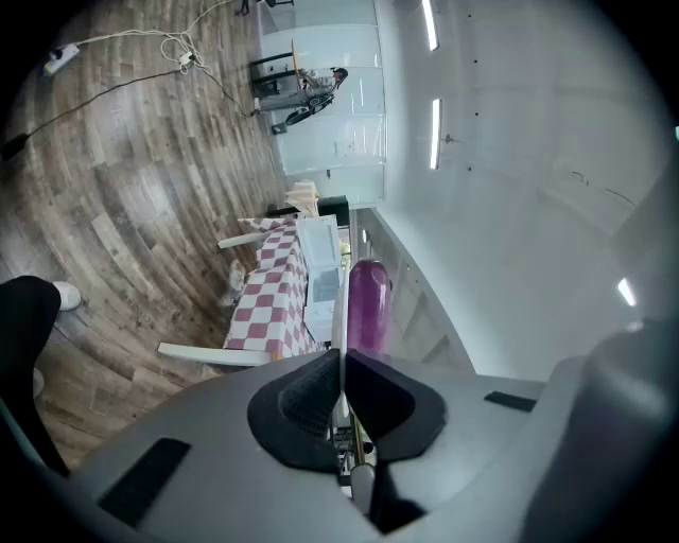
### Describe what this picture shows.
A sideways fisheye view from a gripper with black fingers shows a purple object, a table with a checkered cloth and an open white box-like appliance, and a room with a wood-look floor.

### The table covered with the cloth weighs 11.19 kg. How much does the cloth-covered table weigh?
11.19 kg

### From where this photo was taken, how far away is the spot at (299,165)? In m, please.
3.24 m

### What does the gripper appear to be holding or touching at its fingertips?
A shiny, rounded purple object

### What distance is the eggplant near (368,308) from the camera at? In m, please.
0.14 m

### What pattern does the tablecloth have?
It has a checkered pattern of white and dusky pink squares.

